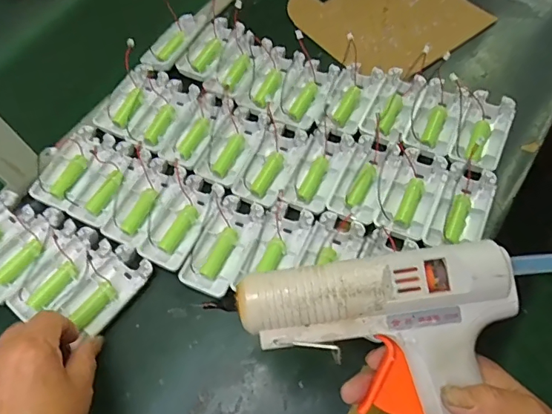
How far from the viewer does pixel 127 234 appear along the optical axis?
0.424 m

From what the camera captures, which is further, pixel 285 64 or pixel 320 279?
pixel 285 64

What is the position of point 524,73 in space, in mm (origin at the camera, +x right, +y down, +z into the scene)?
(270, -146, 496)

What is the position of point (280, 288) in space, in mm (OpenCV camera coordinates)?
(3, 51, 283)

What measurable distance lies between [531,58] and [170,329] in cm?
47.2

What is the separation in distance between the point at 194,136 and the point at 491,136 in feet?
0.961

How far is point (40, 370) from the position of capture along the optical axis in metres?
0.300

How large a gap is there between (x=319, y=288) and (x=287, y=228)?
0.144 meters

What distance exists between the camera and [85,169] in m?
0.462

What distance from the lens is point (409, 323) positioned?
282mm

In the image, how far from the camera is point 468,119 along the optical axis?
0.455 m

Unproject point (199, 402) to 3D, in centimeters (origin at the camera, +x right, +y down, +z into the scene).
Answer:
(-6.1, 15.5, 36.2)

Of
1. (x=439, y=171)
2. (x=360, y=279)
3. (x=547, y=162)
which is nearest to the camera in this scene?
(x=360, y=279)

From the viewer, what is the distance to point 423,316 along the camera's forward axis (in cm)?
28.3

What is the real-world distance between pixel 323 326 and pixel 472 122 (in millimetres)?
279

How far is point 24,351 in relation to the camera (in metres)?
0.303

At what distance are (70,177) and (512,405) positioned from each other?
0.420m

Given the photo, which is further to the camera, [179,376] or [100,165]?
[100,165]

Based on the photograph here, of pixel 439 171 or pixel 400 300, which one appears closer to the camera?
pixel 400 300

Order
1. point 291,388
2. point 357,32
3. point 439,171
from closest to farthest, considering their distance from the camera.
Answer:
1. point 291,388
2. point 439,171
3. point 357,32

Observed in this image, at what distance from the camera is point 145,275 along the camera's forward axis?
1.324 ft

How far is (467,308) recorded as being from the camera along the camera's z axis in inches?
11.07

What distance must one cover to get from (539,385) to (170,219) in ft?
3.259
